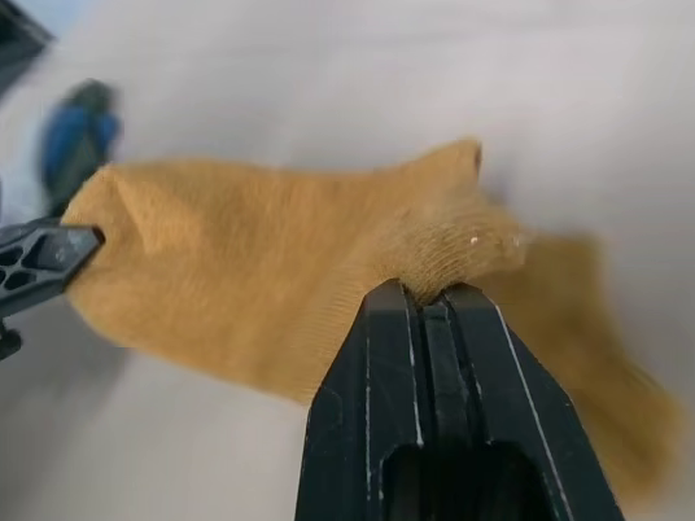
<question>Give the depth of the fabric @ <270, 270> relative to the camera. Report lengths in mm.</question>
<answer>The distance between the lens and the fabric @ <270, 270> is 160 mm.</answer>
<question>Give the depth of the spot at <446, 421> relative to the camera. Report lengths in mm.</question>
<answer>The distance between the lens and the spot at <446, 421> is 61 mm.</answer>
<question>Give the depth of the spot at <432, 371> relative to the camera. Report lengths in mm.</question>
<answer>The distance between the lens and the spot at <432, 371> is 67 mm.</answer>
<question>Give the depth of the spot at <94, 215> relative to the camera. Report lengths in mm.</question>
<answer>The distance between the lens and the spot at <94, 215> is 177 mm.</answer>
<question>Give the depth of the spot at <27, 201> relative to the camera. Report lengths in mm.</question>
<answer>The distance between the lens and the spot at <27, 201> is 372 mm.</answer>
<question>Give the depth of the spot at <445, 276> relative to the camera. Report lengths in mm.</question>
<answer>The distance between the lens and the spot at <445, 276> is 88 mm.</answer>
